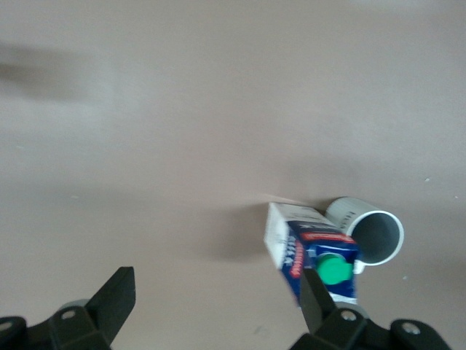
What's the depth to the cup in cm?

44.9

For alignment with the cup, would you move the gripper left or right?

right

